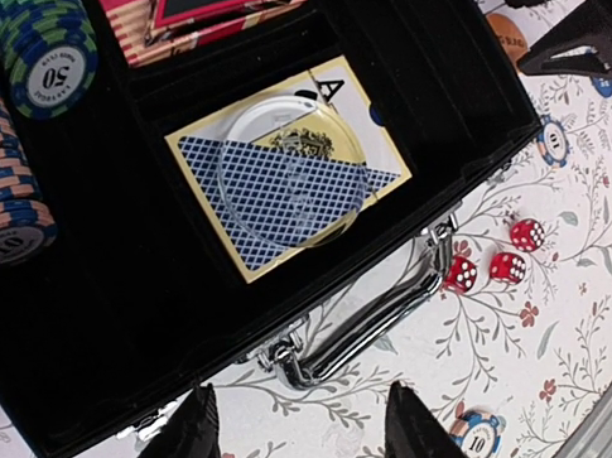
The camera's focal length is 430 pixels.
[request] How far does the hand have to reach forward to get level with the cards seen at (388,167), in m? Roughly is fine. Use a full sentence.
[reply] Counting only the direction the gripper points, the cards seen at (388,167) is ahead of the jaw tips by 0.11 m.
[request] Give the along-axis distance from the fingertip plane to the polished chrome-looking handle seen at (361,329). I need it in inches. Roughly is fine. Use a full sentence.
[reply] Along where the gripper points, the separation between its tips and the polished chrome-looking handle seen at (361,329) is 3 in.
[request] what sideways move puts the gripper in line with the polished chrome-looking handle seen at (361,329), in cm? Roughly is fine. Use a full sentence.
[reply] The side-to-side move that centers the gripper on the polished chrome-looking handle seen at (361,329) is 3 cm right.
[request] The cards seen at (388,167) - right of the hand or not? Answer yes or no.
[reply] yes
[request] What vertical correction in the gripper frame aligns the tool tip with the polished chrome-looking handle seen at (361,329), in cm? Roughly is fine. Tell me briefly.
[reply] You'd move 5 cm down.
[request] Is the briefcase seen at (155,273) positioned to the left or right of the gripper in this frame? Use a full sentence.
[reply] In the photo, the briefcase seen at (155,273) is found to the left of the gripper.
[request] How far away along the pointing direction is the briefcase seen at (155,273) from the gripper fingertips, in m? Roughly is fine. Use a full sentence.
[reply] The axial distance from the jaws to the briefcase seen at (155,273) is 0.06 m.
